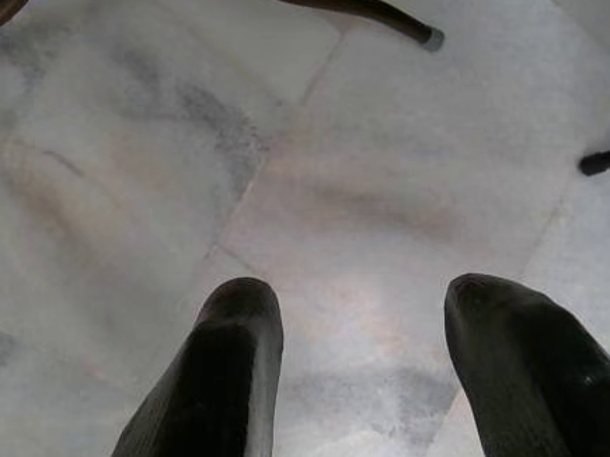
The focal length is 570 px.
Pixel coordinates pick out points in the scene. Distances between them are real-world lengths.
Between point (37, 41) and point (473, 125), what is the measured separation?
21.26 inches

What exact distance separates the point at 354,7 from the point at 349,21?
0.111 m

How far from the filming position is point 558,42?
730mm

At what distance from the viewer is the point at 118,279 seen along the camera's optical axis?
646 mm

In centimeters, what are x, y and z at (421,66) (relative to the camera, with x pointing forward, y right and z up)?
(70.6, 14.3, 19.8)

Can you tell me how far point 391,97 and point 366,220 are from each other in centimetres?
15.7

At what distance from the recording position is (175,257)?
2.142 ft

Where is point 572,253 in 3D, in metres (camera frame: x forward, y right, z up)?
(0.668, 0.317, -0.030)

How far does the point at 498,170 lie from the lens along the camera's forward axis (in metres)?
0.684

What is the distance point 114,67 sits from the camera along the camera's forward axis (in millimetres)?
694

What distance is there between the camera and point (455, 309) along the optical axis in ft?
0.318

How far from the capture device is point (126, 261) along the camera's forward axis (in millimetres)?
650

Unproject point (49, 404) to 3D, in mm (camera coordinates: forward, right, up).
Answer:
(616, -284, -196)

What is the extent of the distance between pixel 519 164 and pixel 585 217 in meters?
0.101

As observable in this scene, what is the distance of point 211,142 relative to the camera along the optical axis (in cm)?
68.0

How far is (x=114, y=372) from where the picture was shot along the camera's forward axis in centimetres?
62.5

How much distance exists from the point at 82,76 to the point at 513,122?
527 mm

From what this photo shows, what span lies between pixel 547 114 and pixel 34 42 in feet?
2.077
